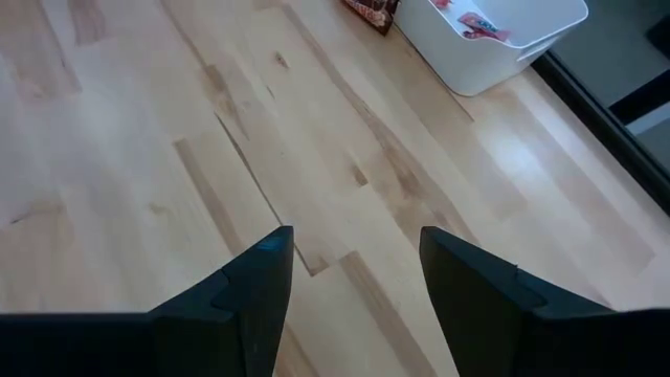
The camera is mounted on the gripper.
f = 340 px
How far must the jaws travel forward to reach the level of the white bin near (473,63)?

Approximately 24.8cm

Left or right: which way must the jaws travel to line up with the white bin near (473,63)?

Right

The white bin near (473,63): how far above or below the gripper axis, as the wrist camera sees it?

Up by 5.6cm

